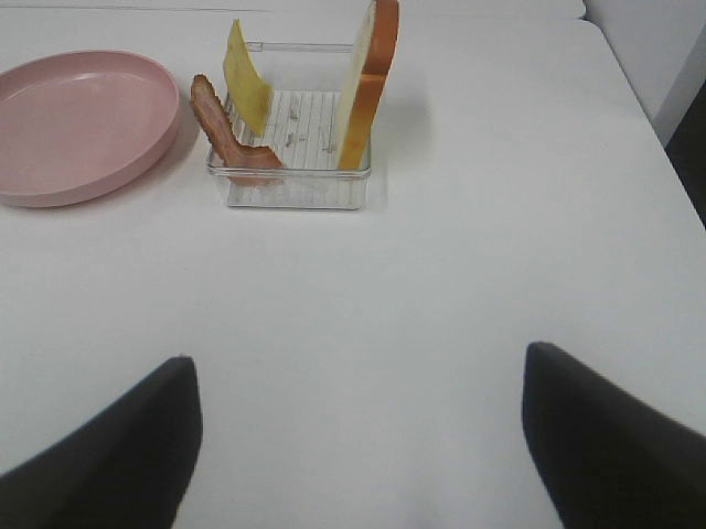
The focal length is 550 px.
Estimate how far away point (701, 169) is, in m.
0.562
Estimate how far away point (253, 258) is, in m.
0.441
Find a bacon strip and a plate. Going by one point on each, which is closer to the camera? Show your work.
Bacon strip: at (236, 154), depth ≈ 45.6 cm
Plate: at (89, 118), depth ≈ 54.4 cm
Depths: 45.6 < 54.4
Answer: bacon strip
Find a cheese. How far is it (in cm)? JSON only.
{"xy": [250, 94], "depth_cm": 53.4}
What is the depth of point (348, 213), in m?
0.472
